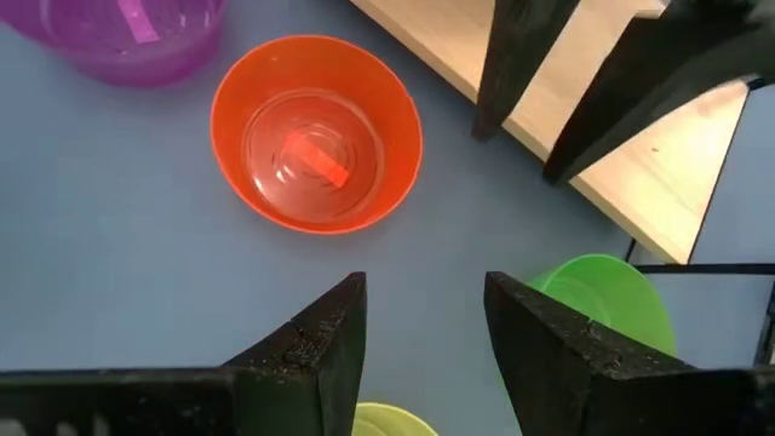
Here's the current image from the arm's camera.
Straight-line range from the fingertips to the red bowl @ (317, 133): 176 mm.
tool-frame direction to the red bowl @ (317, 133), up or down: Up.
